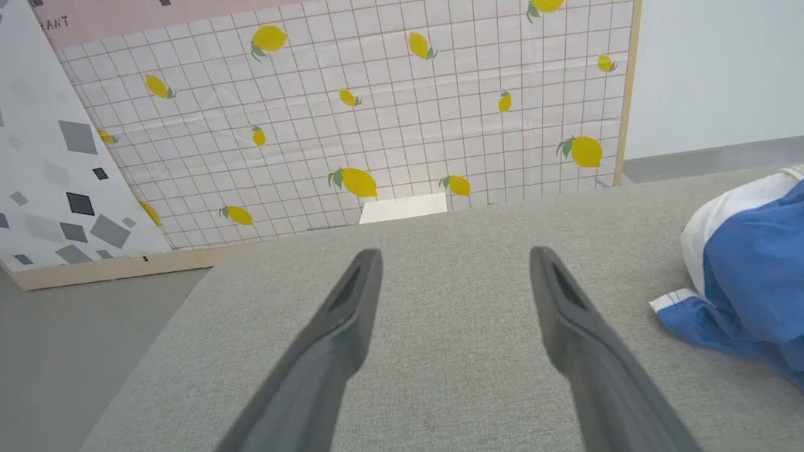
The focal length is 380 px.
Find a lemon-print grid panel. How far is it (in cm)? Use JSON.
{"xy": [379, 124], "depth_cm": 86.5}
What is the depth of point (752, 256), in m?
0.214
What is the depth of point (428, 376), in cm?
26.5
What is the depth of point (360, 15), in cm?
74.6
